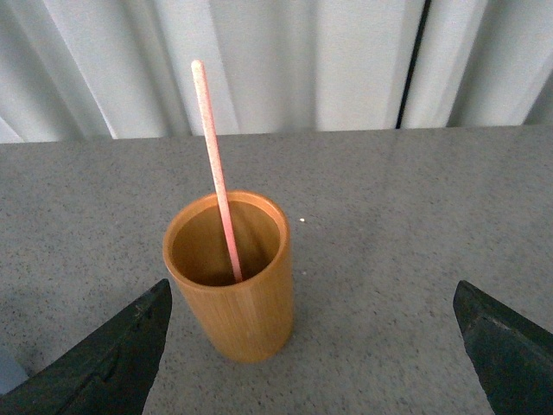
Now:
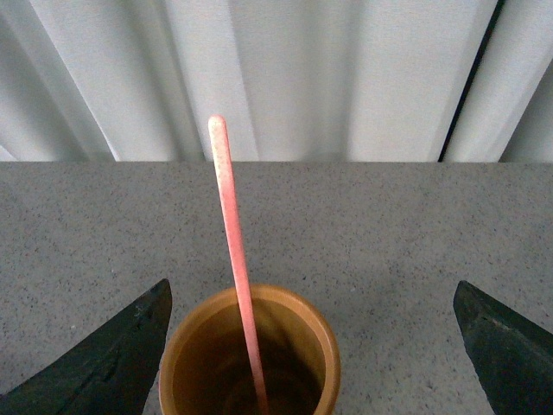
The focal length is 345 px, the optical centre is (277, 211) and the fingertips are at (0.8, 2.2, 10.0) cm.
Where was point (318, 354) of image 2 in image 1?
[279, 243]
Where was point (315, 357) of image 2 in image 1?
[277, 247]
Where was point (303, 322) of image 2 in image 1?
[268, 217]
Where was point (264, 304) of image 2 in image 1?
[238, 207]
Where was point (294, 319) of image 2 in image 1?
[260, 217]
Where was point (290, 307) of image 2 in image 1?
[256, 205]
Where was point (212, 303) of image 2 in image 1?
[199, 204]
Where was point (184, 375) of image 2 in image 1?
[177, 265]
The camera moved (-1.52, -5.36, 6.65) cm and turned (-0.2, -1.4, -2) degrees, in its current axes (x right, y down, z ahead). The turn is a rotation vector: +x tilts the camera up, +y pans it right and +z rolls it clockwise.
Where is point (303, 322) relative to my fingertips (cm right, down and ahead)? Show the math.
In image 1: (268, 217)
Lens distortion: small
Corrected for the turn = (268, 217) rotated by (0.2, 1.4, 2) degrees = (276, 216)
Disparity in y = 216 − 322 = -106 px
Pixels from centre = 216 − 211 = 5 px
Depth = (focal length × move down − pixels from centre × move ahead) ÷ disparity = (345 × (-5.36) − 5 × 6.65) ÷ (-106) = (-1849.2 − 33.25) ÷ (-106) = -1882.45 ÷ (-106) = 17.8 cm
Right of the camera = (x − centre x) × depth ÷ focal length = (303 − 277) × 17.8 ÷ 345 = 1.3 cm
Down from the camera = (y − centre y) × depth ÷ focal length = (322 − 211) × 17.8 ÷ 345 = 5.7 cm
From the fingertips = (right, down, depth) − fingertips = (1.3, 5.7, 17.8) − (0.8, 2.2, 10.0) = (0.5, 3.5, 7.8) cm
If I closed now, would that point be between the fingertips? no
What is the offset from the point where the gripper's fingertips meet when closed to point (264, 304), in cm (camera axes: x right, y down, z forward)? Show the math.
In image 1: (238, 207)
Lens distortion: small
Corrected for the turn = (238, 207) rotated by (0.2, 1.4, 2) degrees = (247, 205)
Disparity in y = 205 − 304 = -99 px
Pixels from centre = 205 − 211 = -6 px
Depth = (focal length × move down − pixels from centre × move ahead) ÷ disparity = (345 × (-5.36) − (-6) × 6.65) ÷ (-99) = (-1849.2 − (-39.9)) ÷ (-99) = -1809.3 ÷ (-99) = 18.3 cm
Right of the camera = (x − centre x) × depth ÷ focal length = (264 − 277) × 18.3 ÷ 345 = -0.7 cm
Down from the camera = (y − centre y) × depth ÷ focal length = (304 − 211) × 18.3 ÷ 345 = 4.9 cm
From the fingertips = (right, down, depth) − fingertips = (-0.7, 4.9, 18.3) − (0.8, 2.2, 10.0) = (-1.5, 2.7, 8.3) cm
If I closed now, would that point be between the fingertips? no
